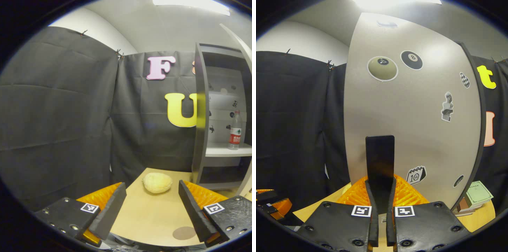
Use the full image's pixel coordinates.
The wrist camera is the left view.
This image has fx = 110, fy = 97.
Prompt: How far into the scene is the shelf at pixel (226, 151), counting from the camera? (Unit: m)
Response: 0.358 metres.

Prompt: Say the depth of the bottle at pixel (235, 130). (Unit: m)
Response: 0.357 metres.

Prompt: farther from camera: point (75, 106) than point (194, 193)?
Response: Yes.

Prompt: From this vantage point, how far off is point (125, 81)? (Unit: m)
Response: 1.060 metres.

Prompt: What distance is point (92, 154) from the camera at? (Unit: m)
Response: 0.870 metres.

